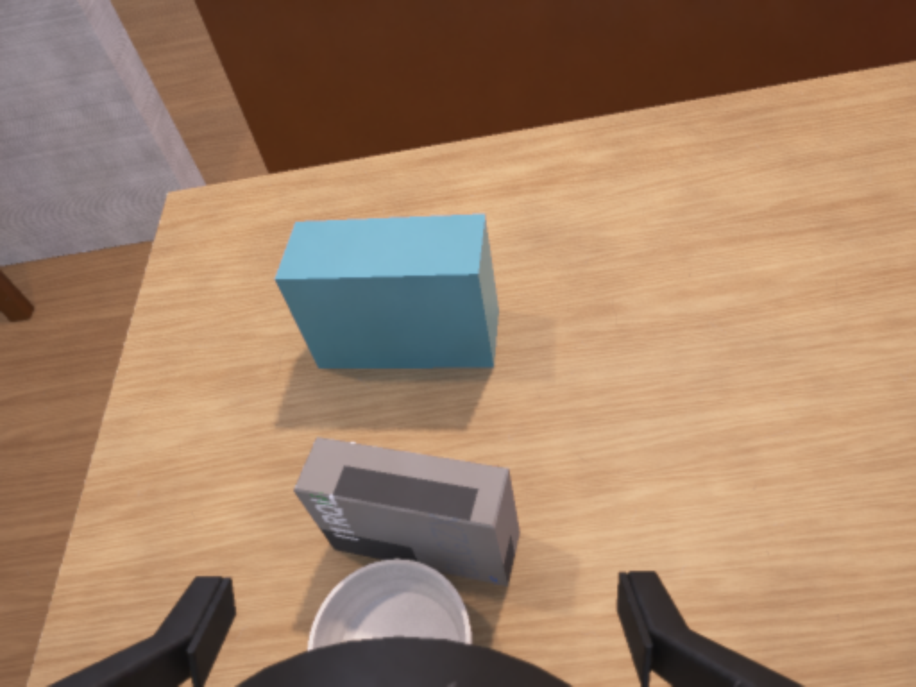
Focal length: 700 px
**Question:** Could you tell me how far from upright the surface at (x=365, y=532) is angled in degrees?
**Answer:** 0°

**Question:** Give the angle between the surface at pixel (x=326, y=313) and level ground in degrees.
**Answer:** 90°

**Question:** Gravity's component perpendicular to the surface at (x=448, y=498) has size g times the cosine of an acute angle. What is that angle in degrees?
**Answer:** 0°

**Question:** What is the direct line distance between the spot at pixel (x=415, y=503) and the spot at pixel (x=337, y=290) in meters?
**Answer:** 0.108 metres

